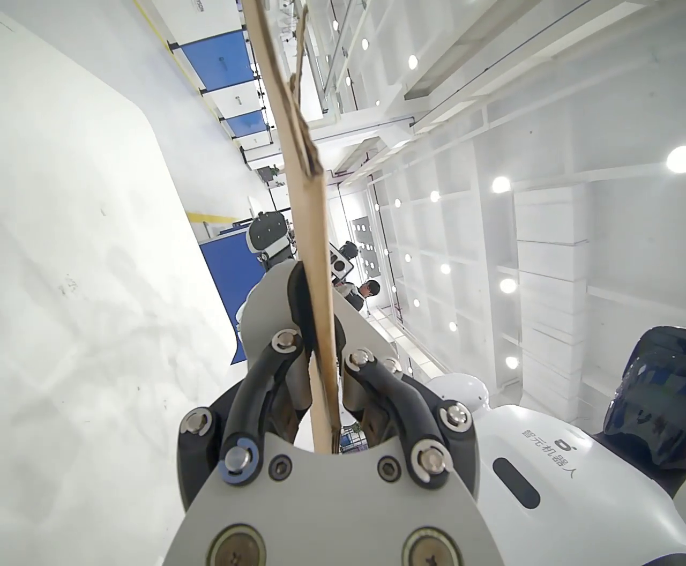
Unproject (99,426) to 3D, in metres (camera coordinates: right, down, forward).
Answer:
(-0.233, 0.135, 0.237)

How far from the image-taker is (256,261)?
3.867 ft

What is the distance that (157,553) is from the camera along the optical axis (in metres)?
0.243

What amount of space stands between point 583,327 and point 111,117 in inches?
195.10

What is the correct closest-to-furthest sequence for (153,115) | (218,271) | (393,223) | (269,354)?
(269,354) → (218,271) → (153,115) → (393,223)

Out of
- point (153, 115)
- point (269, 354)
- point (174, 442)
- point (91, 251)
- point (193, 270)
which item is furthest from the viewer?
point (153, 115)

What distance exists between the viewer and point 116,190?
371 mm

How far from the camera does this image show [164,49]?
9.630ft

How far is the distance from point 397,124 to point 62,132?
19.225ft

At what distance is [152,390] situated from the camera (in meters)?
0.330

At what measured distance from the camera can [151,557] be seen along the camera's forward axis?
234mm

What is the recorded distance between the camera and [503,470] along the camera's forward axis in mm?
317

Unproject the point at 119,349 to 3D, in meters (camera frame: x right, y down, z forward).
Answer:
(-0.257, 0.071, 0.295)

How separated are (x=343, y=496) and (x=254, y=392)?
0.035 m

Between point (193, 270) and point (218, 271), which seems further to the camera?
point (218, 271)

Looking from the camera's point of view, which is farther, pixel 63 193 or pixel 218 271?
pixel 218 271

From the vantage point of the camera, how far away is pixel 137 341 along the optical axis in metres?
0.330

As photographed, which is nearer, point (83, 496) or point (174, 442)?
point (83, 496)

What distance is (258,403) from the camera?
0.071 metres

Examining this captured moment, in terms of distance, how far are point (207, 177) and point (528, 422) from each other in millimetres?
3889

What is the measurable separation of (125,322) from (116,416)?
0.116 m

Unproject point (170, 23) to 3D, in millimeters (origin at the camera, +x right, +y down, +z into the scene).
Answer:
(-1969, -3209, 2776)

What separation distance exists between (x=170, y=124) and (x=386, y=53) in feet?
14.541
